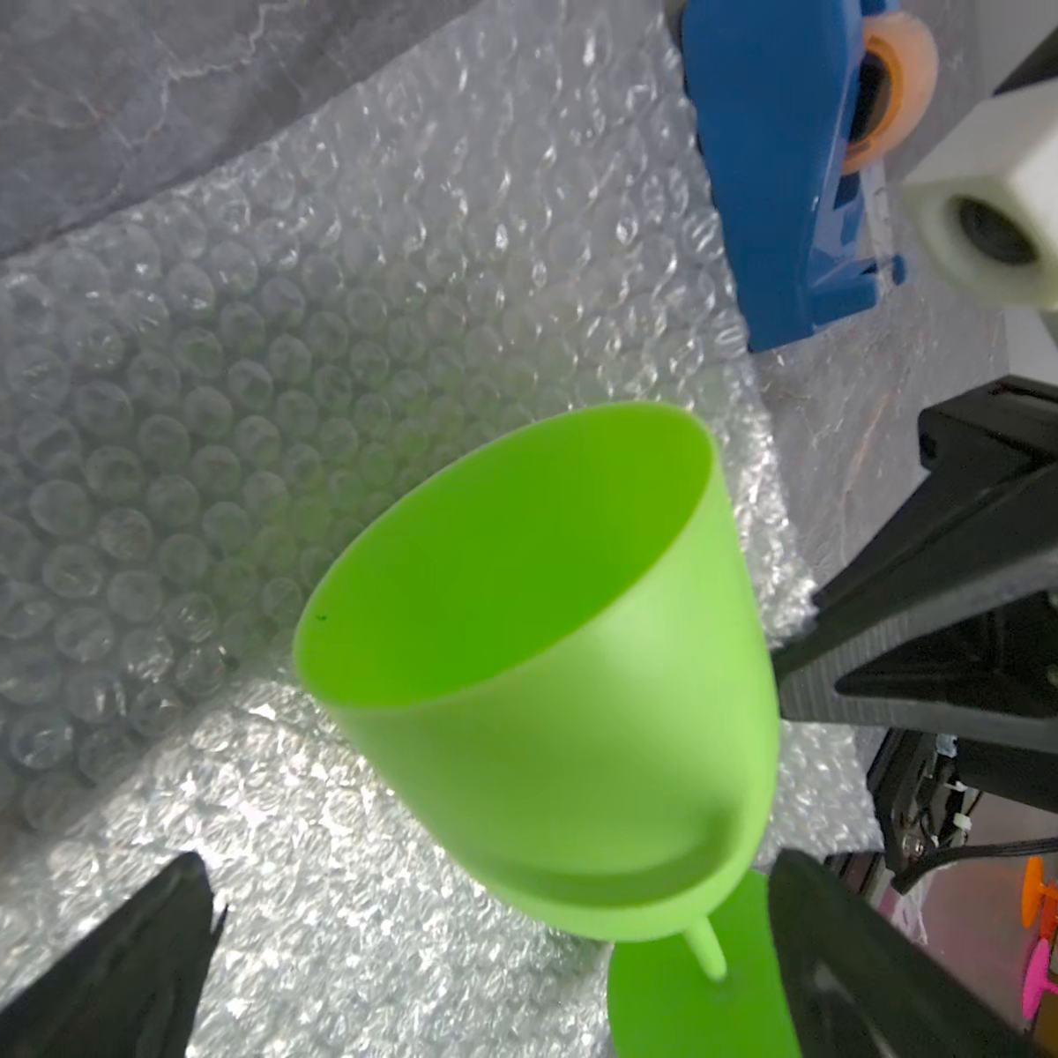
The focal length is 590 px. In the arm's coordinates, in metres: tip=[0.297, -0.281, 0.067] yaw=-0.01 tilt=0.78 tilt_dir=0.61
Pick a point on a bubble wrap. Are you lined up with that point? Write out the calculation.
Bubble wrap: pixel (3, 523)
Spot straight below the gripper: (336, 753)
Offset right in the picture: about -0.060 m
Offset up in the picture: about 0.052 m
Picture right, in the arm's axes = (cos(yaw), sin(yaw)) = (cos(-0.01), sin(-0.01)) = (1.000, -0.010)
Picture up, in the arm's axes = (-sin(yaw), cos(yaw)) = (0.010, 1.000)
Move = offset right * picture right + offset up * picture up = -0.060 * (1.000, -0.010) + 0.052 * (0.010, 1.000) = (-0.059, 0.053) m
Goal = tip + move = (0.297, -0.281) + (-0.059, 0.053) = (0.238, -0.228) m
Distance to move = sqrt((-0.059)^2 + 0.053^2) = 0.079 m
Lined up (within 0.02 m)? 0.079 >= 0.02, so no
